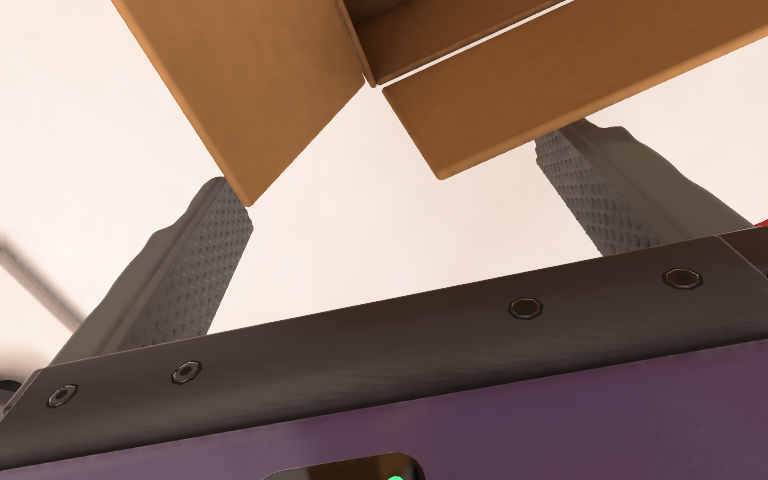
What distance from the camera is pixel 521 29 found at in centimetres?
17.6

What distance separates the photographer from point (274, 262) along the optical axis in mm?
417

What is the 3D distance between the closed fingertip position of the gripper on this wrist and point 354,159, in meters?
0.20

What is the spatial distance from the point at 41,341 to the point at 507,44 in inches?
16.49

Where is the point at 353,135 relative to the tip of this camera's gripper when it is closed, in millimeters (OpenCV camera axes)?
(-23, -52, 189)

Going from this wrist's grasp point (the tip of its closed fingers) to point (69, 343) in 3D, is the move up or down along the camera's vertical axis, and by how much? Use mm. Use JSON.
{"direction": "down", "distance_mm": 49}

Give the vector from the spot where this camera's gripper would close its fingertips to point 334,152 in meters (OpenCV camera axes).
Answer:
(-0.038, -0.040, 0.193)

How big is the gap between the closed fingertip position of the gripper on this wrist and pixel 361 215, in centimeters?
22.5

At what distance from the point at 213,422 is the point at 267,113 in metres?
0.10

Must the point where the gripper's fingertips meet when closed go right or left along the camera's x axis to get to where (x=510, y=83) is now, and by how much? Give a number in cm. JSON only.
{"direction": "right", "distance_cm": 3.7}

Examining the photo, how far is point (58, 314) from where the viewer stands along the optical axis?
0.40 metres

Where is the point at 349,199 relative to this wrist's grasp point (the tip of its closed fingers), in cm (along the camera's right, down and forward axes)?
(-2.8, -0.6, 21.5)

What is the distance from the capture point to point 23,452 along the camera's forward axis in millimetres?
68

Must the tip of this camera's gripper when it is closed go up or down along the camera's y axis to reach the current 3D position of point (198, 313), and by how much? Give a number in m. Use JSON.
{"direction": "down", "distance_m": 0.047}

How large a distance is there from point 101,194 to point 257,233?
0.375 feet

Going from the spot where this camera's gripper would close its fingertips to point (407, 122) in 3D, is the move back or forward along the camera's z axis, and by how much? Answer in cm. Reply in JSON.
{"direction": "back", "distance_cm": 3.3}

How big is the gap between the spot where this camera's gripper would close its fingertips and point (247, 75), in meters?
0.07

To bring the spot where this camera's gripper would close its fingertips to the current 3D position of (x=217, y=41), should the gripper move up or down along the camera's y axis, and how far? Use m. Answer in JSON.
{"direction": "up", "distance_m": 0.024}

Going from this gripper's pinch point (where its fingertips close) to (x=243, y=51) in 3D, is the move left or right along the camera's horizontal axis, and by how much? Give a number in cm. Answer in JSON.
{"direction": "left", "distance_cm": 3.7}

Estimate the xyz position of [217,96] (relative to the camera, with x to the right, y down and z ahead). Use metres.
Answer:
(-0.041, -0.036, 0.124)
